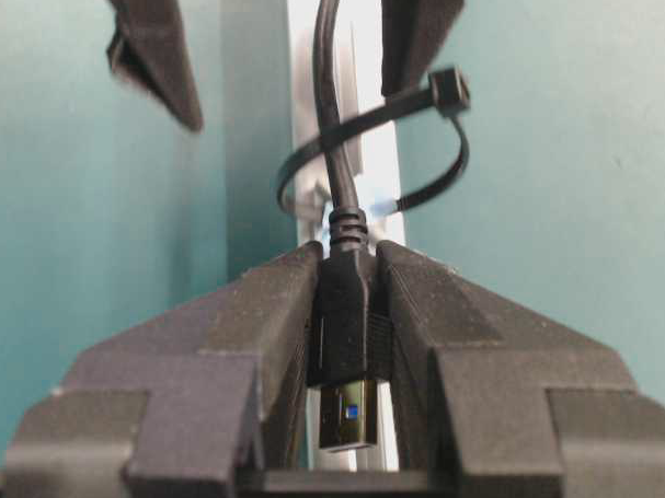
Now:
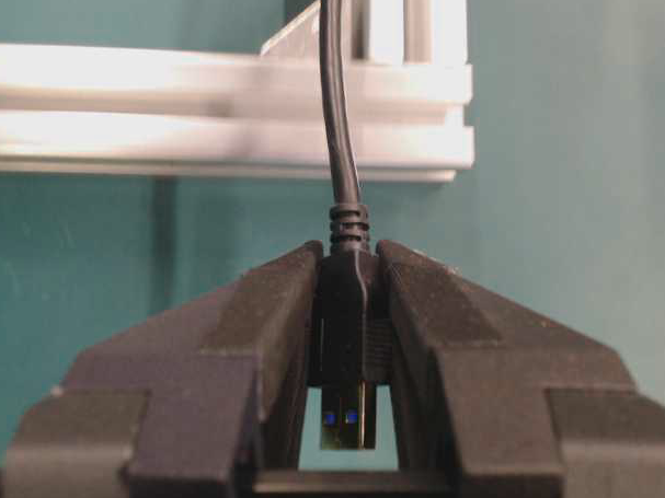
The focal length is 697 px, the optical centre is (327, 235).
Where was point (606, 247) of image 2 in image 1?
out of view
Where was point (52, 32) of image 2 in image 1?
out of view
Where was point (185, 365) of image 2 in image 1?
on the gripper
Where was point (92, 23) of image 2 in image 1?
out of view
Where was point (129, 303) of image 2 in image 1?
out of view
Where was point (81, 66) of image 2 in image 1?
out of view
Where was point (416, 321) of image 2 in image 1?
on the gripper
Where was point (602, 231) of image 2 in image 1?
out of view
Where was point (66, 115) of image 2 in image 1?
out of view
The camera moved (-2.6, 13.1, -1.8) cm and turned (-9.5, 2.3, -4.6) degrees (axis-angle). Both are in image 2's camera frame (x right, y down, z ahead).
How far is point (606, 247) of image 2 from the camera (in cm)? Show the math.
In image 1: out of view, so can't triangulate
Depth: about 22.5 cm
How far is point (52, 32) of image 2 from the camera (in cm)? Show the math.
In image 1: out of view, so can't triangulate
Depth: about 21.1 cm
